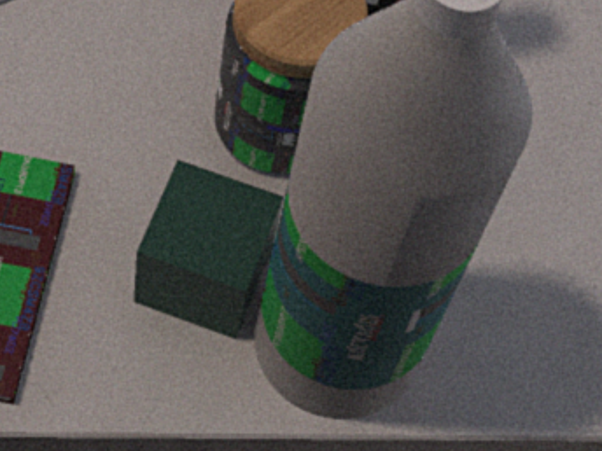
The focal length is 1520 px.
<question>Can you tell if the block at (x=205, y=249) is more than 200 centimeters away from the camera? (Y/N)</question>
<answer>N.</answer>
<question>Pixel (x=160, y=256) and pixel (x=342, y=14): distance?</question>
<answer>Roughly 15.4 centimeters.</answer>
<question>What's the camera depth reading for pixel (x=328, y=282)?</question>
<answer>Roughly 67.0 centimeters.</answer>
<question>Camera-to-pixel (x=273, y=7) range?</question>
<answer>Roughly 77.7 centimeters.</answer>
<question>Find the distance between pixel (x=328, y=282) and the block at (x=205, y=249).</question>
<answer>Roughly 11.2 centimeters.</answer>
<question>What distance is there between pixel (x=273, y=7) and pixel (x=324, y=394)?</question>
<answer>Roughly 19.7 centimeters.</answer>
